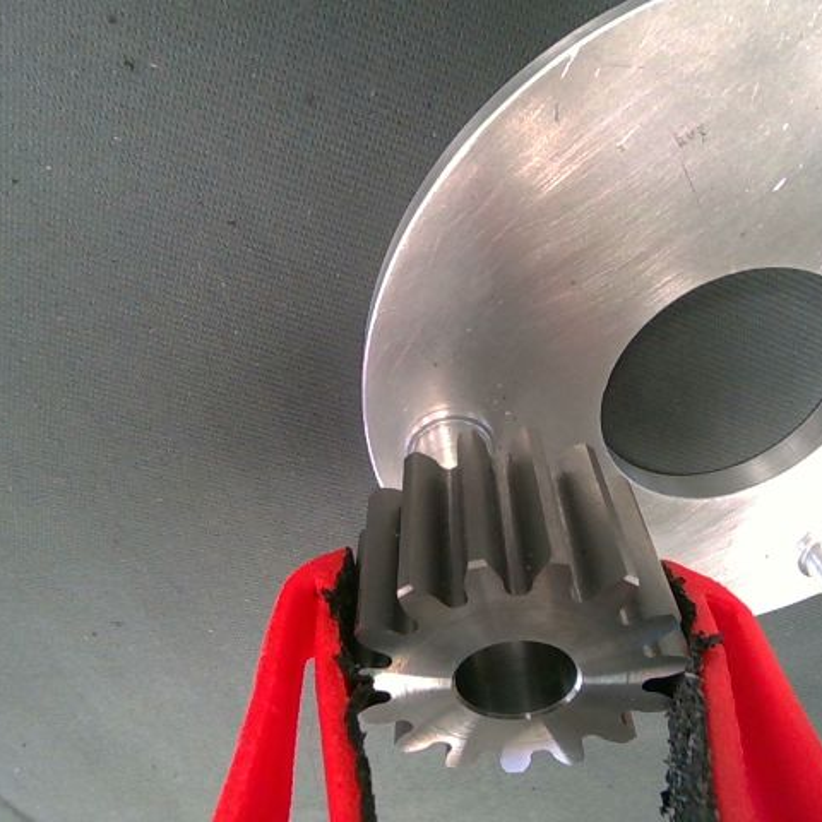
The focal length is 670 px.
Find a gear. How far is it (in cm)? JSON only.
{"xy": [519, 608], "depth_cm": 7.6}
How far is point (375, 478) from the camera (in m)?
0.134
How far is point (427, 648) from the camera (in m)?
0.080
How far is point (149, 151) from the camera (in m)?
0.097
